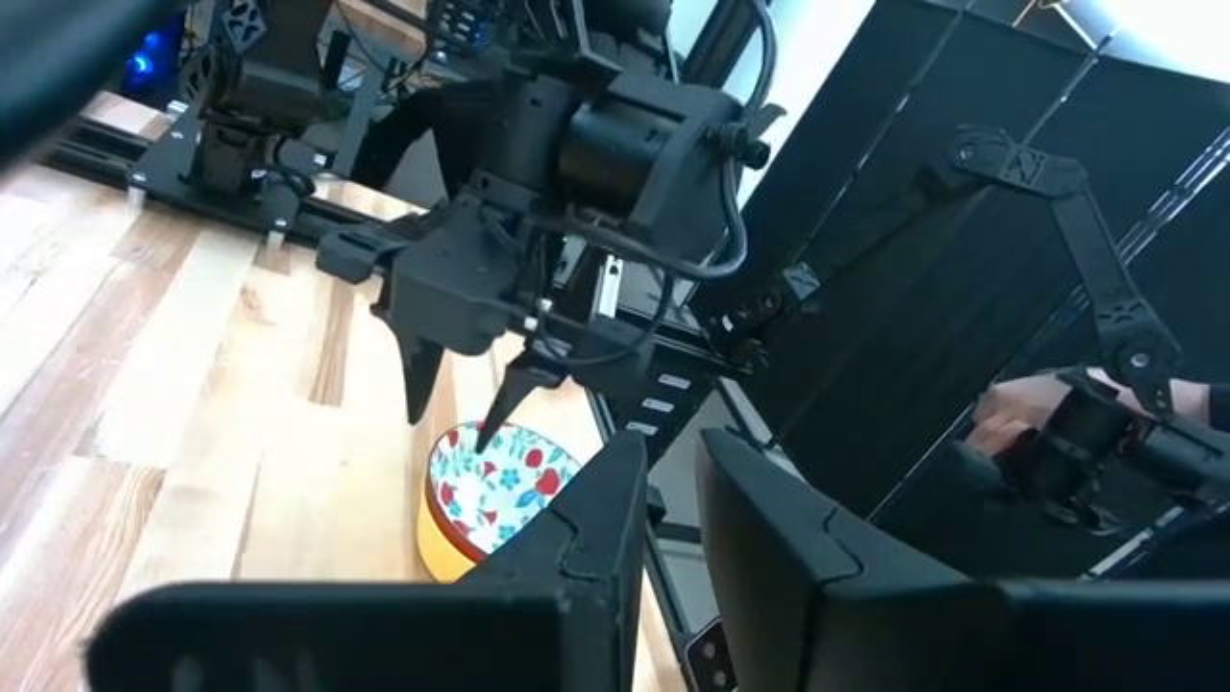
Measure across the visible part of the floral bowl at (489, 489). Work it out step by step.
True size ≈ 10.9 cm
Edges: (417, 540), (535, 433)
Size in pixels = √((535 - 417)² + (540 - 433)²) = 159 px
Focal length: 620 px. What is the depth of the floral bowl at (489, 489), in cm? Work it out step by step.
Distance from the camera = focal length × true size / size in pixels = 620 × 10.9 / 159 = 42.5 cm
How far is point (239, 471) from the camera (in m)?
0.370
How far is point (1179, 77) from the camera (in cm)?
172.9
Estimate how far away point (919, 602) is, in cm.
4.3
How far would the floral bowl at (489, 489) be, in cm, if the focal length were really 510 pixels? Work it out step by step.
Distance from the camera = focal length × true size / size in pixels = 510 × 10.9 / 159 = 35.0 cm
